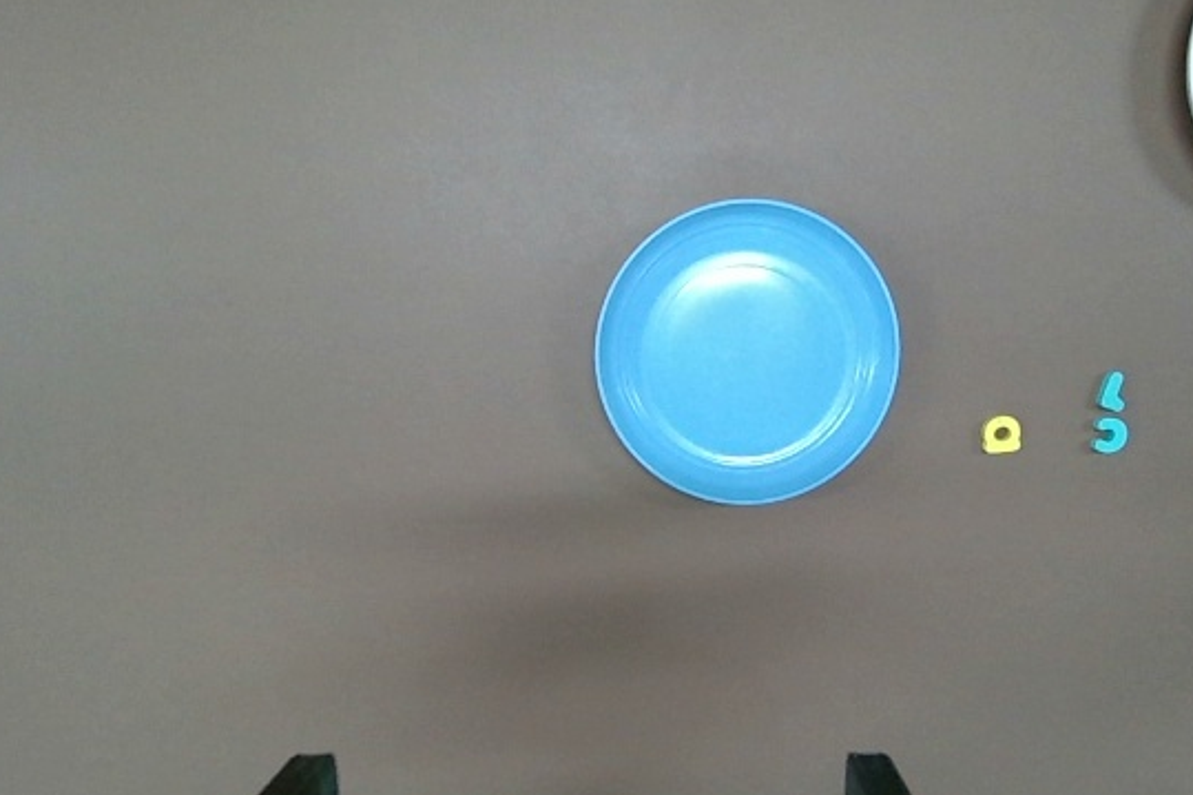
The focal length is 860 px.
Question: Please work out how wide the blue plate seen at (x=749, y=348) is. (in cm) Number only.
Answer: 19.8

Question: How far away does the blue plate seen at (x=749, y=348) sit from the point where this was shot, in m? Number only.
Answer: 0.570

